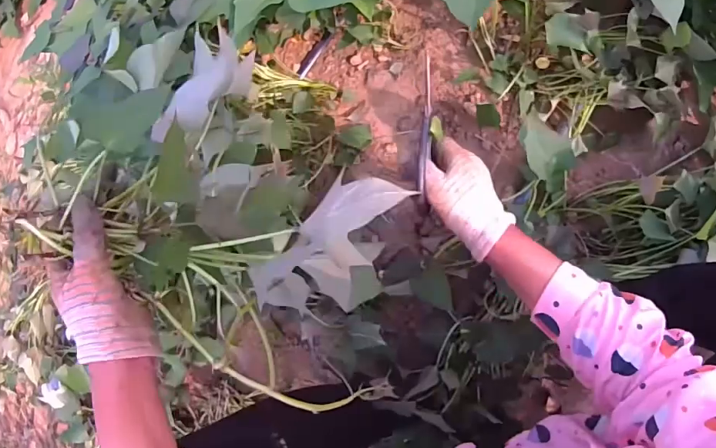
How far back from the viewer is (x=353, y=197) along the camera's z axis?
338 mm

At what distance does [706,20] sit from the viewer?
53.4 cm

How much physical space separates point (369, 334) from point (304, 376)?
0.293 metres

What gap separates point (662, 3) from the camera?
43.1 cm

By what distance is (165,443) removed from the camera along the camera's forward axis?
1.030 ft

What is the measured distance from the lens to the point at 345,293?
371mm

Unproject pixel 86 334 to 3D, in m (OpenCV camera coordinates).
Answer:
(-0.186, 0.066, 0.277)

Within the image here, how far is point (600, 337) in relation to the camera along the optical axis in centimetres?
36.7

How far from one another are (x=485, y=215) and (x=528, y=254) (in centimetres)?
5.4

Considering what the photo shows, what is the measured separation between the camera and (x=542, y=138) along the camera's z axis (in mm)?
508

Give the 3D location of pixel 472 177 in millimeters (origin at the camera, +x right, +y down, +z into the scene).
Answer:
(109, -46, 449)

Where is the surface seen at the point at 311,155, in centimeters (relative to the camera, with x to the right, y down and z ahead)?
(-7.9, -11.6, 79.4)

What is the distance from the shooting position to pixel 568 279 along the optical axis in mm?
395

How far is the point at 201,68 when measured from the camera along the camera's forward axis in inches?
17.58
